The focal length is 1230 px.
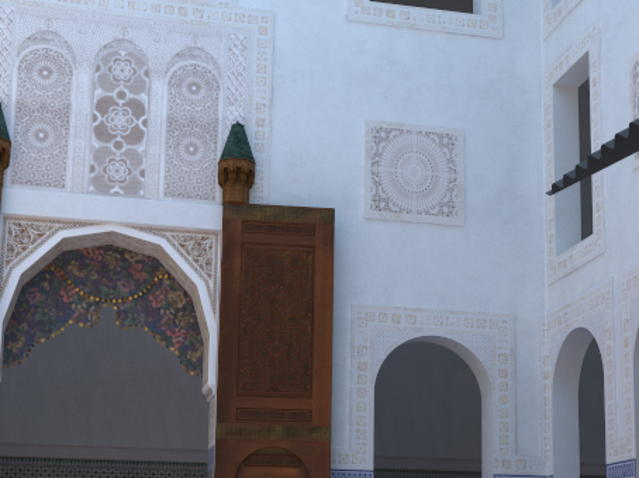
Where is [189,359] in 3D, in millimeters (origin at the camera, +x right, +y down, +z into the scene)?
(-681, 633, 6453)

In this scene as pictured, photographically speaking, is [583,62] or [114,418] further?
[114,418]

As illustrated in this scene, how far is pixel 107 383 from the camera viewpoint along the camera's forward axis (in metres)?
8.33

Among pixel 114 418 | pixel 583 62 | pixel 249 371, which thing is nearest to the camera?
pixel 249 371

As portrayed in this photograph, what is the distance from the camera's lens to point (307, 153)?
6590mm

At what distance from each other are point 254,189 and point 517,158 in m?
1.49

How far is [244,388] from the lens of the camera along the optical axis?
6103 millimetres

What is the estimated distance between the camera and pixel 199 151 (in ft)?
21.2

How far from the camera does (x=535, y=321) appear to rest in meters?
6.61

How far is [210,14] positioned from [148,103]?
607 mm

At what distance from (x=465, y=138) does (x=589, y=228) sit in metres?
2.89

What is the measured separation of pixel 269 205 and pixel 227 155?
34 cm

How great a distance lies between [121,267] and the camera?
21.3 feet

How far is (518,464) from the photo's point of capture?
6.37 metres

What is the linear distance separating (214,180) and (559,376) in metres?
2.08

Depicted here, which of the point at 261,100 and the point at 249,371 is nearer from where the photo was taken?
the point at 249,371

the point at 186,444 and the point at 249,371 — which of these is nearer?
the point at 249,371

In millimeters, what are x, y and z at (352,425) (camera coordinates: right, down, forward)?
(169, 955, 6249)

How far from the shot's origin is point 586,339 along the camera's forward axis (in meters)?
6.35

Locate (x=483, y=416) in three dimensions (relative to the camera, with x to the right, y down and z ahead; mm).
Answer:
(884, 960, 6563)

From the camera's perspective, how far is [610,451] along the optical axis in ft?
18.6

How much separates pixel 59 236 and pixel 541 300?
2554 mm

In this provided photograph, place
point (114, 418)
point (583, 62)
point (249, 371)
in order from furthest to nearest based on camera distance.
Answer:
point (114, 418) → point (583, 62) → point (249, 371)
